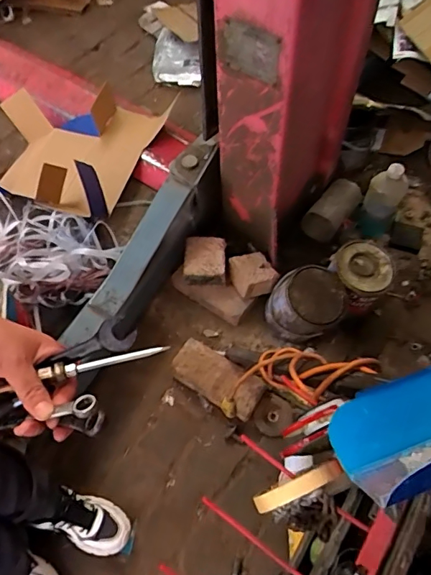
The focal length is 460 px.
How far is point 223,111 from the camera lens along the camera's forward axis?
3.218 ft

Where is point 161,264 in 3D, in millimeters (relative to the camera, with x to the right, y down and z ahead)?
(-151, -65, 1278)

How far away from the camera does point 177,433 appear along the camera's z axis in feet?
3.69

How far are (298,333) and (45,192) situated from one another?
0.83 metres

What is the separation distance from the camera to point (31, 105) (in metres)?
1.55

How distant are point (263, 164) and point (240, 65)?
0.735ft

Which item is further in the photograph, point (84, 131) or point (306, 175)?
point (84, 131)

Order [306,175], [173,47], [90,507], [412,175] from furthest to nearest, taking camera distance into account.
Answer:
[173,47] > [412,175] > [306,175] > [90,507]

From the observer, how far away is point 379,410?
307 mm

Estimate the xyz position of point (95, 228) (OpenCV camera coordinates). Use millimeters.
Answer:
(-351, -172, 1346)

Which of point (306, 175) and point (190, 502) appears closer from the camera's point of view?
point (190, 502)

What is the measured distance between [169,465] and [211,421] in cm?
14.2

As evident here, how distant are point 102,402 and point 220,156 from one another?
2.204 ft

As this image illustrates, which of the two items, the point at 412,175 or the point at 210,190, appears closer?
the point at 210,190

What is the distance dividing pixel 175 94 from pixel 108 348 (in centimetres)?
146.6

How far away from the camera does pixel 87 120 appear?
1.53 m

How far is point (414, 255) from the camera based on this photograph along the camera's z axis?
132.0 cm

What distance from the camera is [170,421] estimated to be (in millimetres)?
1138

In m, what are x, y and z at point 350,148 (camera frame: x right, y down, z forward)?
(0.401, -0.414, 1.365)

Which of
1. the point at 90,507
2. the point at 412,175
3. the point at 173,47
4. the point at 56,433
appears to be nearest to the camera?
the point at 56,433

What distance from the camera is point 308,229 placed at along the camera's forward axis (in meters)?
1.29

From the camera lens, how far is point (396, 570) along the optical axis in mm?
342

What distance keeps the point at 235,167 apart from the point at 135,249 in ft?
1.08
